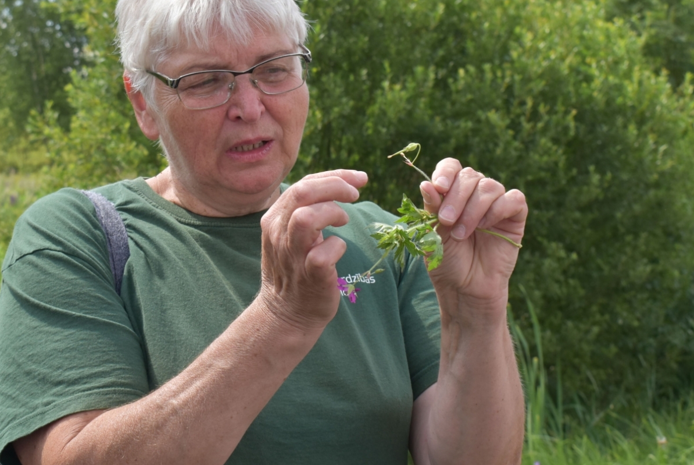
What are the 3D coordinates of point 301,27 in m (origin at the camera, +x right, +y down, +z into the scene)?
(-0.12, -0.56, 2.07)

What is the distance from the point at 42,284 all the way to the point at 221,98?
0.61m

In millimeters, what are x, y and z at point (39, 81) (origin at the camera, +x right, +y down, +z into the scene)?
(-11237, -5493, 27260)

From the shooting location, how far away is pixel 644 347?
18.9 ft

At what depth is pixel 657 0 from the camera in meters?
8.17

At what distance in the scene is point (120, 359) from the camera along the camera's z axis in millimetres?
1561

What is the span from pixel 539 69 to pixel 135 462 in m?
4.06

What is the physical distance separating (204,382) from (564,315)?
13.8 feet

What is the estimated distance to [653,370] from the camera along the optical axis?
5765mm

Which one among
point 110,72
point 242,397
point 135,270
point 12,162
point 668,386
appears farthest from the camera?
point 12,162

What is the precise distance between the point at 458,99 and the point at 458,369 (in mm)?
3202

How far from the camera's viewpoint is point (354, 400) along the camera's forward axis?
1785 mm

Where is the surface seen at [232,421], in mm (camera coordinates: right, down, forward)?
(-212, 346, 1415)

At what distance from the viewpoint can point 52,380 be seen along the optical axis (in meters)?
1.49

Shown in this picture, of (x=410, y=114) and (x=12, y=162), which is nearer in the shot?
(x=410, y=114)

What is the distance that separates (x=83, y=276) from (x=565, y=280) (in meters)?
4.02

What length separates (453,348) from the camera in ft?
6.08

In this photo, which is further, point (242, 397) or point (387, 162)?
point (387, 162)

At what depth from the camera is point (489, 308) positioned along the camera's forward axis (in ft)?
5.82

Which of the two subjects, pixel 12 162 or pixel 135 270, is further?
pixel 12 162

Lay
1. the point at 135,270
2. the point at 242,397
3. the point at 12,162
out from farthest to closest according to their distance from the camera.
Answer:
the point at 12,162 > the point at 135,270 > the point at 242,397

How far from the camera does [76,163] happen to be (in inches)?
192

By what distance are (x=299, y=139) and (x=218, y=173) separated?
25cm
